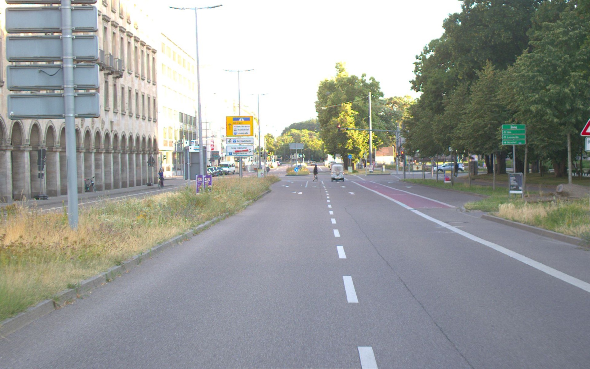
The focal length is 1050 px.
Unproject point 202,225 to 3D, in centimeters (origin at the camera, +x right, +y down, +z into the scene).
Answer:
(-211, 105, 2468)

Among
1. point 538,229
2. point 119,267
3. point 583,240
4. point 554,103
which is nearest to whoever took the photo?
point 119,267

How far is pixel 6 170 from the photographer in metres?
56.9

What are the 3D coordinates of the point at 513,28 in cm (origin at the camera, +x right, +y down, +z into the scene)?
(1496, -1023, 7132)

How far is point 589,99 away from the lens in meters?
42.1

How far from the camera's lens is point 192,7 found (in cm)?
4564

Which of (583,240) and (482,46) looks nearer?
(583,240)

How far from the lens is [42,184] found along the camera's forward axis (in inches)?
2530

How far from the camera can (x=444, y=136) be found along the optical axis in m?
78.7

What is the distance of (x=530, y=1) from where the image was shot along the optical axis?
71.9 metres

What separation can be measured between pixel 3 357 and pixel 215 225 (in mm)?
18065

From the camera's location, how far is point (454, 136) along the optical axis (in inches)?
3145

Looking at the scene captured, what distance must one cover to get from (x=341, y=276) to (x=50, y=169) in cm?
5149

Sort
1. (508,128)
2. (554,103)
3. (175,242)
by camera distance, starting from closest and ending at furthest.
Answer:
(175,242)
(554,103)
(508,128)

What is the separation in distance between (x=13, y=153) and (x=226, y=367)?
50786mm

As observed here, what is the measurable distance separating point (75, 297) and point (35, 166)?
50.3 metres

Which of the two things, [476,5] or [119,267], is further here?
[476,5]

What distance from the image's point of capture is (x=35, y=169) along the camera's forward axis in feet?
199

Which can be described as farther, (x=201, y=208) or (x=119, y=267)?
(x=201, y=208)

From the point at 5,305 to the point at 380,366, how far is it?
3.63 m

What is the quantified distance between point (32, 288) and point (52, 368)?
3.11m

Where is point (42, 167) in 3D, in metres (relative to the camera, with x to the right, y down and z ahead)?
(-15.30, -0.83, 64.27)

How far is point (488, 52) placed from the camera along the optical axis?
72497 millimetres
